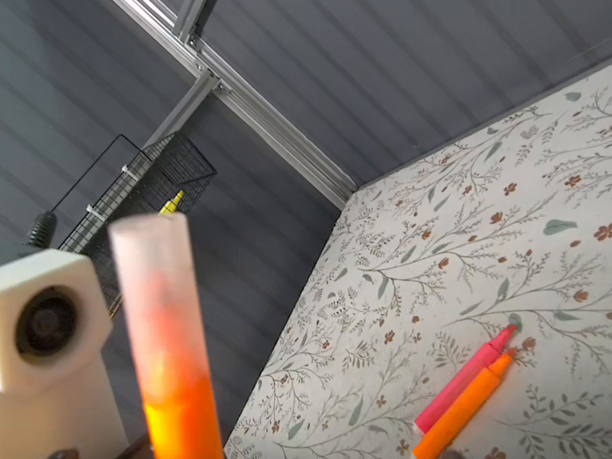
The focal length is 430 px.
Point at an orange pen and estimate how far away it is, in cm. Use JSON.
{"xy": [152, 249], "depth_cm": 8.3}
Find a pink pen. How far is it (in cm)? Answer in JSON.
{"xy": [491, 351], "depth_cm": 37.2}
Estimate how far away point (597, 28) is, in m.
0.510
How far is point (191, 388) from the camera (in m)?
0.089
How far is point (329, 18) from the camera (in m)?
0.686
